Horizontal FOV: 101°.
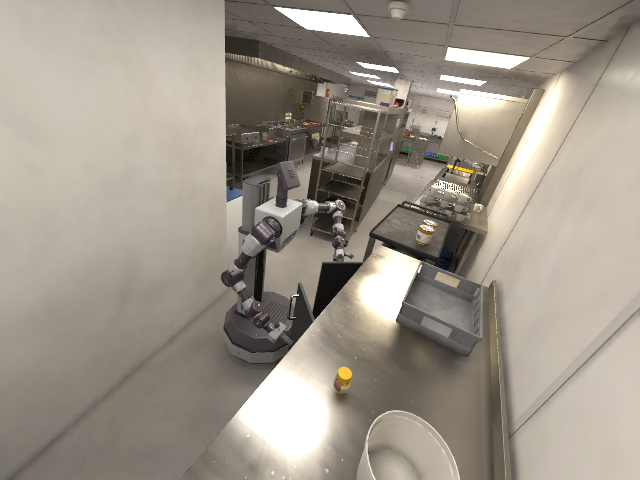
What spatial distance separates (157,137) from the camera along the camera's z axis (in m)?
1.33

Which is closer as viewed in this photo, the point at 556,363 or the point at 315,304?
the point at 556,363

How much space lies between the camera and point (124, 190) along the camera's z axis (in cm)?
125.6

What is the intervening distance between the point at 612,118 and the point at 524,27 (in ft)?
2.63

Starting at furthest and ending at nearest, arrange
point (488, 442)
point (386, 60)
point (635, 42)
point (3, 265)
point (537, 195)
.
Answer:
point (386, 60), point (537, 195), point (635, 42), point (3, 265), point (488, 442)

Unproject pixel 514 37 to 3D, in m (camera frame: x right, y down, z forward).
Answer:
(1.149, -1.196, 1.570)

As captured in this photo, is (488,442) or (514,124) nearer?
(488,442)

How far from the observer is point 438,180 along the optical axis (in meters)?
3.76

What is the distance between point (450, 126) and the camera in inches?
114.68

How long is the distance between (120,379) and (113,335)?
1.147 ft

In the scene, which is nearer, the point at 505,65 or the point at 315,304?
the point at 315,304

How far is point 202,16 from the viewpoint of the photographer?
1.35m

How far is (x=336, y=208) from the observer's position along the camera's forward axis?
1.89 m

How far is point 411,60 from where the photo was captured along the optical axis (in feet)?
9.67

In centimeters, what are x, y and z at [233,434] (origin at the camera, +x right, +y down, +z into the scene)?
(-22.7, 51.0, 69.7)

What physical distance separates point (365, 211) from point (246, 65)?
3.48 metres

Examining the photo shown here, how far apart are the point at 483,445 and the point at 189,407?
1491 mm

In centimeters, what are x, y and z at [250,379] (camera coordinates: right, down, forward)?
(-45.3, 91.0, 173.3)

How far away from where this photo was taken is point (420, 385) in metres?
0.91

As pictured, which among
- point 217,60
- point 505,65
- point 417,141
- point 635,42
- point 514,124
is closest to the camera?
point 635,42

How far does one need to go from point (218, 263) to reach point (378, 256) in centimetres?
130.6

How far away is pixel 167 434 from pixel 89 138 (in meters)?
1.48

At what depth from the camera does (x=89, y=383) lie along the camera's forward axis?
140.0 cm
